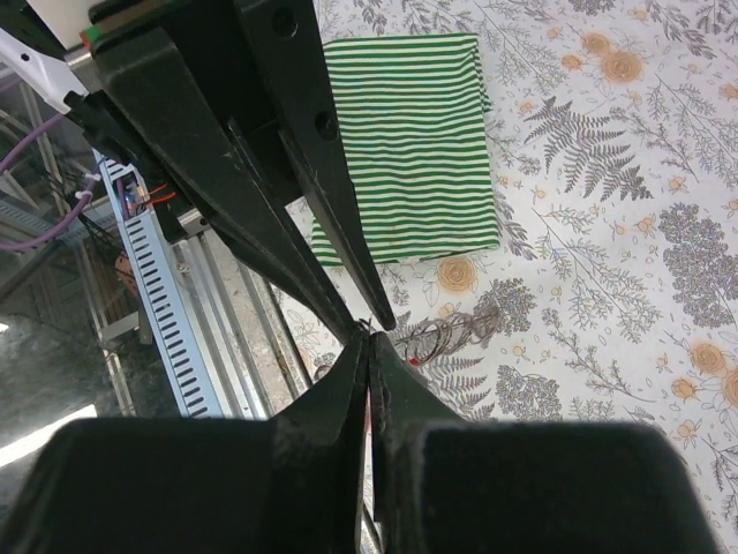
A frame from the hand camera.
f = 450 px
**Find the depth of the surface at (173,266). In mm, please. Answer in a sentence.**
Looking through the camera, the surface at (173,266) is about 497 millimetres away.

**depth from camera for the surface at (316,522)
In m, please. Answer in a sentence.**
The range from the camera to the surface at (316,522) is 0.045 metres.

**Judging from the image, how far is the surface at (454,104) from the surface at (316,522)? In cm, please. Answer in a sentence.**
The distance separating the surface at (454,104) and the surface at (316,522) is roughly 51.8 centimetres.

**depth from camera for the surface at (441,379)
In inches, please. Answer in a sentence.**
Seen from the camera, the surface at (441,379) lies at a depth of 17.4 inches.

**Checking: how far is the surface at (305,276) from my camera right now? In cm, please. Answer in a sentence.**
From where the picture was taken, the surface at (305,276) is about 15.9 centimetres away.

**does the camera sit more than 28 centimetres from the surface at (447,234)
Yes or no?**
yes

